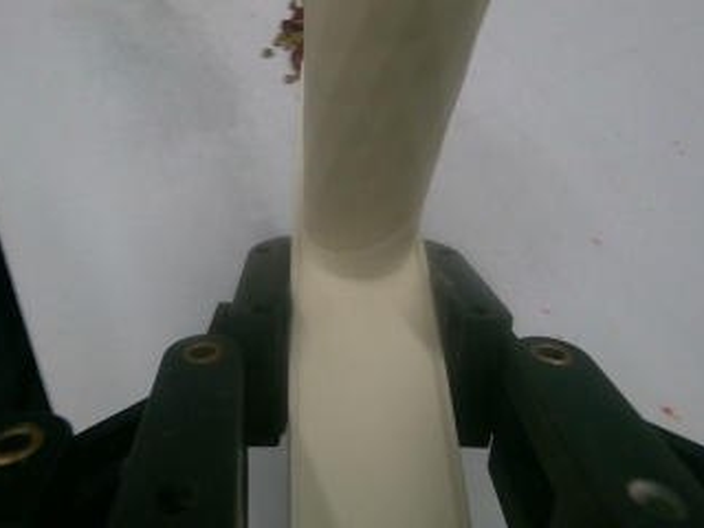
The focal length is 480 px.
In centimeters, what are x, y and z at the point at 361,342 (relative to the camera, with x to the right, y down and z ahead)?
(0.2, 1.4, 8.6)

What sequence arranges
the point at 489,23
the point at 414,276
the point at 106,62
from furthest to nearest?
the point at 489,23
the point at 106,62
the point at 414,276

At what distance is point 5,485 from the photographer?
4.9 centimetres

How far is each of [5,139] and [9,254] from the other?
0.064 metres

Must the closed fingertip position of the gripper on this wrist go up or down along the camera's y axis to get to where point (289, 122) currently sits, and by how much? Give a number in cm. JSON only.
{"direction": "up", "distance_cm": 7.7}

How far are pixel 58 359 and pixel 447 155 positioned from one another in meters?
0.194

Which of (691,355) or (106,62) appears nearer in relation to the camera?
(691,355)

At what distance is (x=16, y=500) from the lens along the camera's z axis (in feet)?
0.156

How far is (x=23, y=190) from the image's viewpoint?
203 millimetres

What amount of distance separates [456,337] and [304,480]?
0.034m

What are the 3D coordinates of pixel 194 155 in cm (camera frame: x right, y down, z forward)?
(-7.5, -5.2, 22.2)

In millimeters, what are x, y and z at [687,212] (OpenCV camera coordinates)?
(159, -25, 241)

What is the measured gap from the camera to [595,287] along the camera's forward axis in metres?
0.217

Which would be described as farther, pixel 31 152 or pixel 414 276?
pixel 31 152

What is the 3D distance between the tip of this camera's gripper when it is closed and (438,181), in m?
0.134

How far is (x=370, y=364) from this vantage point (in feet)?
0.274

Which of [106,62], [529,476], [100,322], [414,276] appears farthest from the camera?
[106,62]

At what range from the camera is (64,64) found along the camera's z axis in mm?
238

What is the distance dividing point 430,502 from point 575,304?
164 millimetres

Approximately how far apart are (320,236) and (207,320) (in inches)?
4.26

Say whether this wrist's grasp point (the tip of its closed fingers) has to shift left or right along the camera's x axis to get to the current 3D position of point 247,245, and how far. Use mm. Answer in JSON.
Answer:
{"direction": "left", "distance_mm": 45}

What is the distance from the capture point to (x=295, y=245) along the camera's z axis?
0.102 m

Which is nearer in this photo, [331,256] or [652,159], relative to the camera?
[331,256]

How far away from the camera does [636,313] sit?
0.214 meters

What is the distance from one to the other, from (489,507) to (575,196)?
0.482 feet

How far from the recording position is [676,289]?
221 mm

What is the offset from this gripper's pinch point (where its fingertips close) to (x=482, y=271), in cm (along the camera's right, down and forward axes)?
(5.7, -0.3, 10.1)
